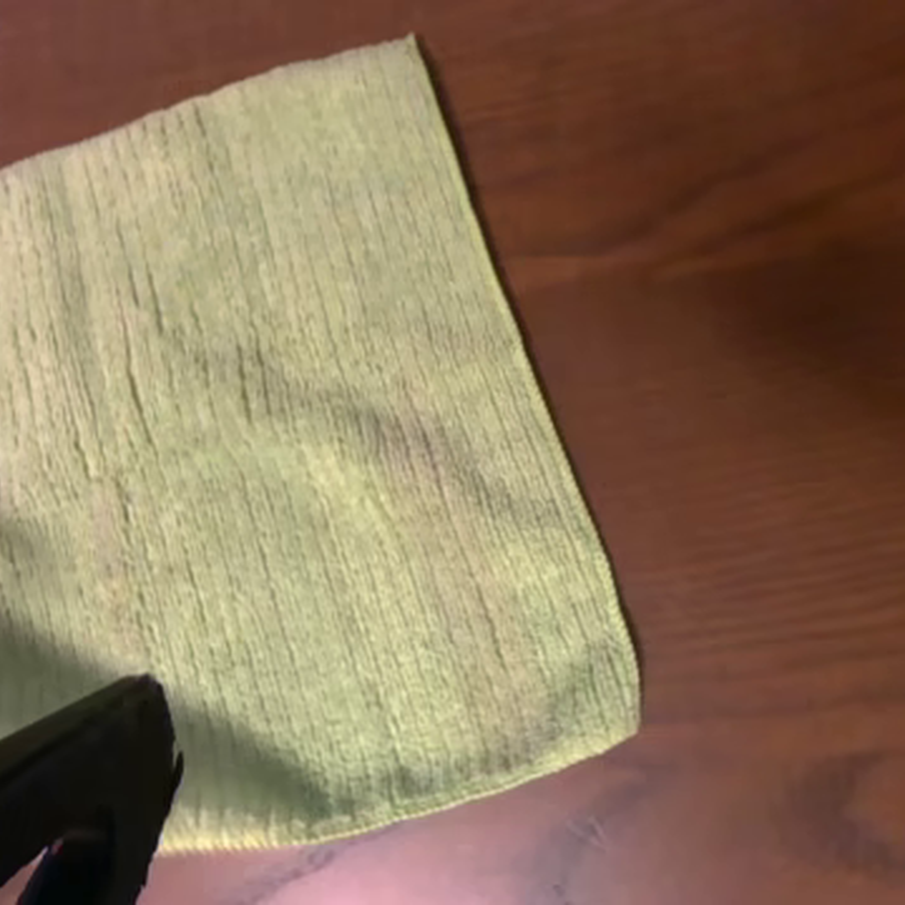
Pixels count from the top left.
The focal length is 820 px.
**How far would my fingertips travel in a straight line to get to the cloth seen at (177, 453)?**
27.0 centimetres

